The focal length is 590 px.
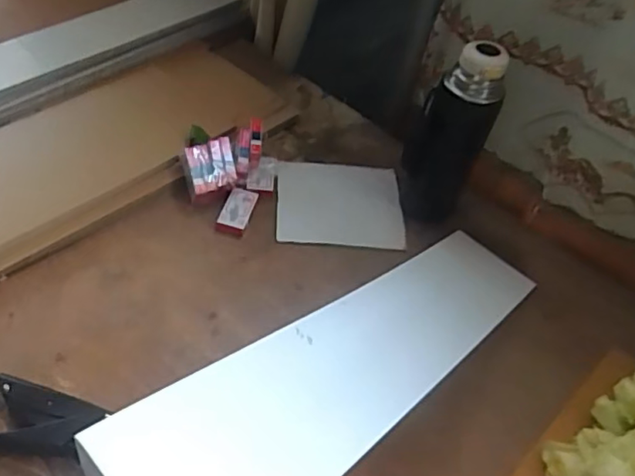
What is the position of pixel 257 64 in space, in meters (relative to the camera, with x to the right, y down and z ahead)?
(-0.113, -0.325, 1.078)

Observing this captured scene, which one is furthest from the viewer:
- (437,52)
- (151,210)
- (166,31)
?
(166,31)

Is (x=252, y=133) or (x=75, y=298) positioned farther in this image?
(x=252, y=133)

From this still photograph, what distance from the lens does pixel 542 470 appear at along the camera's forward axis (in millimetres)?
622

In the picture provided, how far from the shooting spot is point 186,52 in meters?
0.977

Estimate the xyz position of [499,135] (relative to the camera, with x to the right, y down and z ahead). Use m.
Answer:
(0.257, -0.147, 0.857)

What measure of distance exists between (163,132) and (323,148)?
25.0cm

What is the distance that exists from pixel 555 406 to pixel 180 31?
826mm

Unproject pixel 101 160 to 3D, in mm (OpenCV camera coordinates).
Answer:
(-333, -119, 876)

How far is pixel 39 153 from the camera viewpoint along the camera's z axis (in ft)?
2.765

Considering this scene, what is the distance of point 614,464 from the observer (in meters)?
0.547

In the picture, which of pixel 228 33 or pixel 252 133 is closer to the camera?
pixel 252 133

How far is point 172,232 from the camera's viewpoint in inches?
29.51

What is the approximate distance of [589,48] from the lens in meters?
0.720

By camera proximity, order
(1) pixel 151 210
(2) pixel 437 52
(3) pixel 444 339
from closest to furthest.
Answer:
1. (3) pixel 444 339
2. (1) pixel 151 210
3. (2) pixel 437 52

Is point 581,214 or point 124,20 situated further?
point 124,20

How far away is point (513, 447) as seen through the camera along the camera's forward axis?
636 millimetres

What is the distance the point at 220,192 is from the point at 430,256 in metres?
0.286

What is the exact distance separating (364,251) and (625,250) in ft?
1.094

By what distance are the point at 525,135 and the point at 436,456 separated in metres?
0.447

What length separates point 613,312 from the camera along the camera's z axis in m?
0.804

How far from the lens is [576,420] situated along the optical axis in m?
0.660

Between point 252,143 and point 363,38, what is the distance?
312 millimetres
